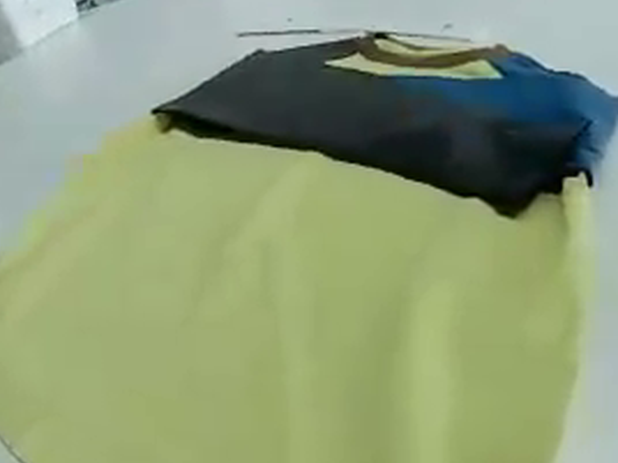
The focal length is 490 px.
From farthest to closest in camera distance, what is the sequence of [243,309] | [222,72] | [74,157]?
[222,72] > [74,157] > [243,309]

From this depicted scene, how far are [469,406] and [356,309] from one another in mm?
62

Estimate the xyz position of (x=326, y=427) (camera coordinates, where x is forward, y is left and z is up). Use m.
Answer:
(0.157, -0.006, -0.067)

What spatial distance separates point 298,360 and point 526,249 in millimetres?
113

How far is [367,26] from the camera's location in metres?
0.510

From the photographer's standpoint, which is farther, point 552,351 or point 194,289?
point 194,289

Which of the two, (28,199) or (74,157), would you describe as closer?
(28,199)

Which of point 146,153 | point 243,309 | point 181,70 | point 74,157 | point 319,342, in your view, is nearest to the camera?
point 319,342

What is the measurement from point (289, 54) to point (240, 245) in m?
0.286

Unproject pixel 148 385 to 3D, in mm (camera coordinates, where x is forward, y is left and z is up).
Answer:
(186, 67, -61)

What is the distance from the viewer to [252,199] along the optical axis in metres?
0.273

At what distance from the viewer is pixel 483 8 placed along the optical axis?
1.757 ft

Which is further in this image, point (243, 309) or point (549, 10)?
point (549, 10)

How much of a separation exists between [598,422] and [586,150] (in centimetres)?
16.1

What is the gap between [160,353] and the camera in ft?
0.651

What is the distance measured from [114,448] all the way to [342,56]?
374 millimetres

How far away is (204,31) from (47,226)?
44.5cm

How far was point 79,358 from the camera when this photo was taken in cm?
20.7

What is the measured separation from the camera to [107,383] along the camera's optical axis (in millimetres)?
192

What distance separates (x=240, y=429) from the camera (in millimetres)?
162

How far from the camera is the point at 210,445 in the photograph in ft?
0.522

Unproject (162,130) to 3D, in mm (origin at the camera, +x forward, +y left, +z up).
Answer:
(380, 118, 86)

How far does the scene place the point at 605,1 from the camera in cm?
57.8
